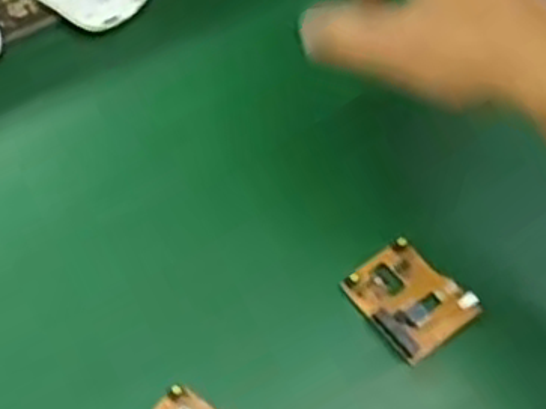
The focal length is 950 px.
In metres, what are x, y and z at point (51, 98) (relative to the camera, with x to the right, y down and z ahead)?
(-0.177, -0.085, 0.751)

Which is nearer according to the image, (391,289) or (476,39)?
(476,39)

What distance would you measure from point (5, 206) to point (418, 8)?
1.519 feet

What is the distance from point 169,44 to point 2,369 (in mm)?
301

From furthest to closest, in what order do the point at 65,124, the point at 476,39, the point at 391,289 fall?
the point at 65,124, the point at 391,289, the point at 476,39

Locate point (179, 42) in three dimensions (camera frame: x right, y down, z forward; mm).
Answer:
(-74, -127, 752)

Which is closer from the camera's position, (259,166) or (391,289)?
(391,289)

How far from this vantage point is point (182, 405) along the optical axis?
1.340 feet

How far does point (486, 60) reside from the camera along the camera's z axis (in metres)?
0.391

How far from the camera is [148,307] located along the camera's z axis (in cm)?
81.6

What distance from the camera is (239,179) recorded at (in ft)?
2.612

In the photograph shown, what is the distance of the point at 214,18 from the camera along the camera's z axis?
745mm

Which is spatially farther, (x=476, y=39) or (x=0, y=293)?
(x=0, y=293)

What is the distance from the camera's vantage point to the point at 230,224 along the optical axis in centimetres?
81.0

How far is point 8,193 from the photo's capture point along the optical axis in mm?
761

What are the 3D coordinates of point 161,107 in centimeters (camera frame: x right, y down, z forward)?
(-9.1, -7.9, 77.4)

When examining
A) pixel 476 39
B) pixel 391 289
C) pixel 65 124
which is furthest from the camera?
pixel 65 124

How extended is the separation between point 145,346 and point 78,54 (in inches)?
10.05

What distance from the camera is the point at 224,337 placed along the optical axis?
2.712 feet

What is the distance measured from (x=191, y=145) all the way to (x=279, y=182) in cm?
7.8

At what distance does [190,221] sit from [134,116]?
4.03 inches

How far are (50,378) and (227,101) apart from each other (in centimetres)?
27.8

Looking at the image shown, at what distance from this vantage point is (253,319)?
827 millimetres
